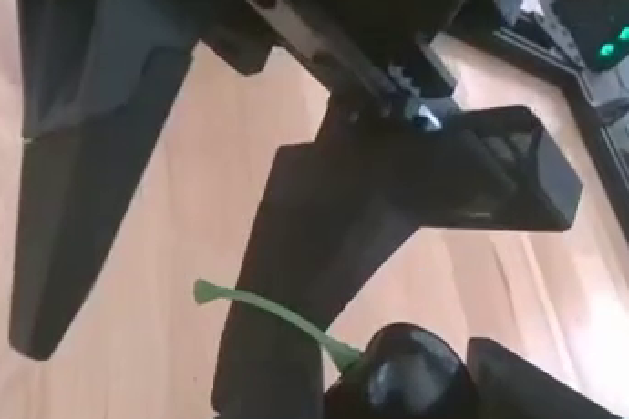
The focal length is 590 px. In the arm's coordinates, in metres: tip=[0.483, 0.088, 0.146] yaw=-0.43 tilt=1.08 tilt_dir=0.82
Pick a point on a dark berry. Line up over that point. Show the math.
Dark berry: at (398, 403)
Spot straight below the gripper: (387, 377)
Offset right in the picture ~ -0.004 m
Offset up in the picture ~ -0.010 m
Picture right, in the arm's axes = (cos(yaw), sin(yaw)) = (cos(-0.43), sin(-0.43)) = (0.909, -0.417)
Picture up, in the arm's axes = (-sin(yaw), cos(yaw)) = (0.417, 0.909)
Move = offset right * picture right + offset up * picture up = -0.004 * (0.909, -0.417) + (-0.010) * (0.417, 0.909) = (-0.008, -0.007) m
Target = tip + move = (0.483, 0.088) + (-0.008, -0.007) = (0.475, 0.081) m
Distance to move = sqrt((-0.008)**2 + (-0.007)**2) = 0.011 m
Lined up before moving (within 0.02 m)? 0.011 < 0.02, so yes
